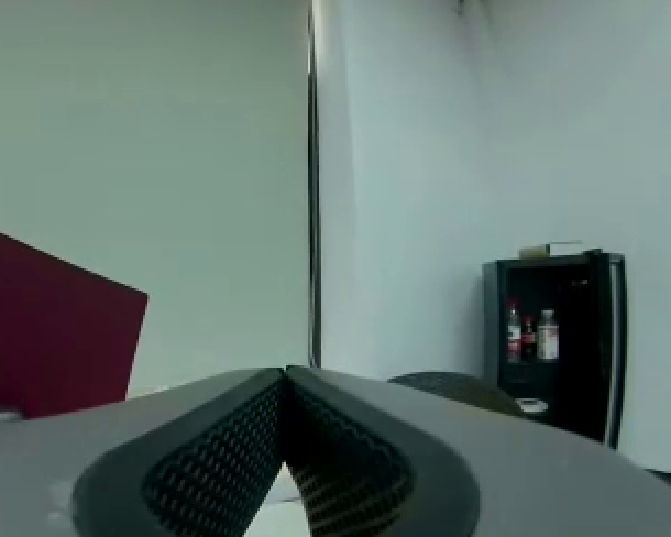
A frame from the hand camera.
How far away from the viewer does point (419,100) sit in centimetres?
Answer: Approximately 142 centimetres.
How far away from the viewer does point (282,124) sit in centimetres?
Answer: Approximately 126 centimetres.
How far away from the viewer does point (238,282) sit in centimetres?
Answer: Approximately 116 centimetres.
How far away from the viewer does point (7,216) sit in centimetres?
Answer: Approximately 73 centimetres.
